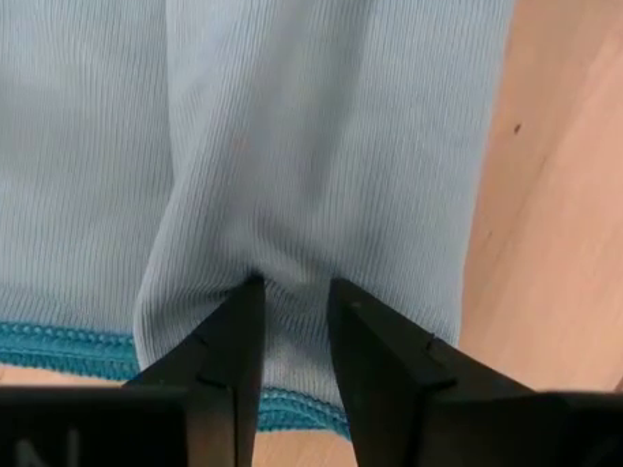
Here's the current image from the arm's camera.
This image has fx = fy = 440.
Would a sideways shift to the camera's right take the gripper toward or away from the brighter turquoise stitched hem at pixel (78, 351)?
away from

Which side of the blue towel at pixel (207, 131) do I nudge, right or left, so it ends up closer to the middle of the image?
left

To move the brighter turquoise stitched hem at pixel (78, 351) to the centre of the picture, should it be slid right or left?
right

